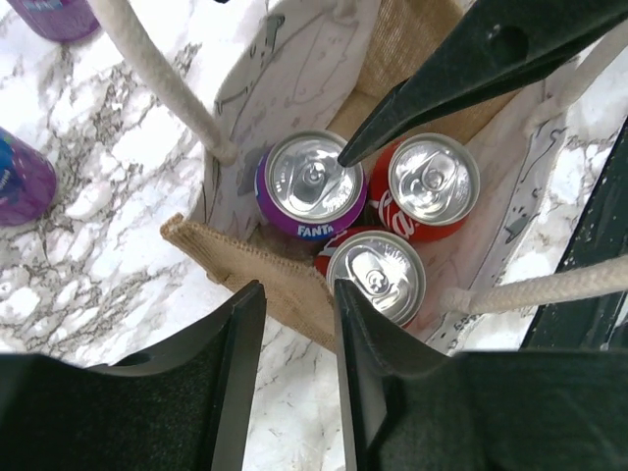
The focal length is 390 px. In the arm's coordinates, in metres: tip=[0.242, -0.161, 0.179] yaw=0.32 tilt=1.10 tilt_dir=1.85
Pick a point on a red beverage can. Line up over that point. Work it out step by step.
Red beverage can: pixel (424, 186)
Where the gripper would land: (296, 293)
Offset right in the image ≈ 0.071 m
Offset up in the image ≈ 0.062 m
Image right, in the arm's axes = (cos(yaw), sin(yaw)) = (cos(0.32), sin(0.32)) = (0.949, 0.315)
Image up, in the arm's axes = (-sin(yaw), cos(yaw)) = (-0.315, 0.949)
Move = offset right × image right + offset up × image up = 0.071 × (0.949, 0.315) + 0.062 × (-0.315, 0.949) = (0.048, 0.081) m
Goal = tip + move = (0.242, -0.161) + (0.048, 0.081) = (0.290, -0.080) m
Length of the move = √(0.048² + 0.081²) = 0.094 m
Lined up before moving (within 0.02 m)? 0.094 ≥ 0.02, so no
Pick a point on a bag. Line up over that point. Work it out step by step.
Bag: pixel (363, 46)
Where the gripper would land: (296, 293)
Offset right in the image ≈ 0.046 m
Offset up in the image ≈ 0.174 m
Image right, in the arm's axes = (cos(yaw), sin(yaw)) = (cos(0.32), sin(0.32)) = (0.949, 0.315)
Image up, in the arm's axes = (-sin(yaw), cos(yaw)) = (-0.315, 0.949)
Move = offset right × image right + offset up × image up = 0.046 × (0.949, 0.315) + 0.174 × (-0.315, 0.949) = (-0.011, 0.180) m
Goal = tip + move = (0.242, -0.161) + (-0.011, 0.180) = (0.231, 0.019) m
Length of the move = √((-0.011)² + 0.180²) = 0.180 m
Lined up before moving (within 0.02 m)? 0.180 ≥ 0.02, so no
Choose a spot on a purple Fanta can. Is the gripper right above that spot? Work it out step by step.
Purple Fanta can: pixel (26, 176)
Where the gripper would land: (296, 293)
Offset right in the image ≈ -0.184 m
Offset up in the image ≈ 0.087 m
Image right, in the arm's axes = (cos(yaw), sin(yaw)) = (cos(0.32), sin(0.32)) = (0.949, 0.315)
Image up, in the arm's axes = (-sin(yaw), cos(yaw)) = (-0.315, 0.949)
Move = offset right × image right + offset up × image up = -0.184 × (0.949, 0.315) + 0.087 × (-0.315, 0.949) = (-0.202, 0.025) m
Goal = tip + move = (0.242, -0.161) + (-0.202, 0.025) = (0.040, -0.136) m
Length of the move = √((-0.202)² + 0.025²) = 0.204 m
Lined up (within 0.02 m)? 0.204 ≥ 0.02, so no
